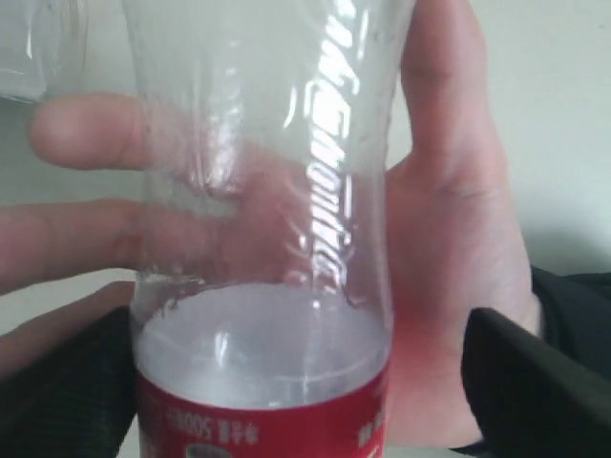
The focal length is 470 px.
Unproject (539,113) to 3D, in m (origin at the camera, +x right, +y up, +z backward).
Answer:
(0.134, 0.055, -0.269)

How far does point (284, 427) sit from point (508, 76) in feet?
0.798

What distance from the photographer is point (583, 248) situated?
286 millimetres

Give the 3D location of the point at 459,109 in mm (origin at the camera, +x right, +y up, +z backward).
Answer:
(38, 24, -114)

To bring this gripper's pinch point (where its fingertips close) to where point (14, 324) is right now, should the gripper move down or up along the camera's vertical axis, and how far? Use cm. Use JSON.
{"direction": "down", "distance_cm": 2.7}

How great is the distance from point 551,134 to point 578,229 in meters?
0.061

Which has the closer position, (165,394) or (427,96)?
(165,394)

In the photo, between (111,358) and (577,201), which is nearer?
(111,358)

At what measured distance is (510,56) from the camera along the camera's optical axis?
26.2cm

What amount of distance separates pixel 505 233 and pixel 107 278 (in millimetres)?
202

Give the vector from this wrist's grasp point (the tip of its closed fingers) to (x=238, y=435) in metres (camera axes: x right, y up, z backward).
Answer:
(-0.011, -0.007, 0.039)

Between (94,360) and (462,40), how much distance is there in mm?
102

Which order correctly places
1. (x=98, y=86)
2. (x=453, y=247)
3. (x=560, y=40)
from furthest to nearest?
(x=560, y=40)
(x=98, y=86)
(x=453, y=247)

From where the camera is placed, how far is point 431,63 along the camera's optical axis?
0.111 meters

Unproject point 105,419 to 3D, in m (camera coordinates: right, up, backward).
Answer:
(-0.037, -0.039, -0.089)

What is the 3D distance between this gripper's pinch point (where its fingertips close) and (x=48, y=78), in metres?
0.181

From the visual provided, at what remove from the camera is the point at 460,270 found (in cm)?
12.3

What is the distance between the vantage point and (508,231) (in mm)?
124

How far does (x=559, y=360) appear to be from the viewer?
0.299 feet

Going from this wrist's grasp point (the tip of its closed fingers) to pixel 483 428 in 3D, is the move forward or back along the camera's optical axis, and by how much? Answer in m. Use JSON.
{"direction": "back", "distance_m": 0.020}

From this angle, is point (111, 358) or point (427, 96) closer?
point (111, 358)

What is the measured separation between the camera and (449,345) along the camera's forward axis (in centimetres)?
12.2

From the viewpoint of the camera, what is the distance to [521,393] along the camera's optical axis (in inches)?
3.35

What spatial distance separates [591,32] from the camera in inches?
10.50

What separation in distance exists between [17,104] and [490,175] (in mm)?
221

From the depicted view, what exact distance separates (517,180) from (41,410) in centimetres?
26.4

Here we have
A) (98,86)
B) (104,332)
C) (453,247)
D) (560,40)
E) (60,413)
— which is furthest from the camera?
(560,40)
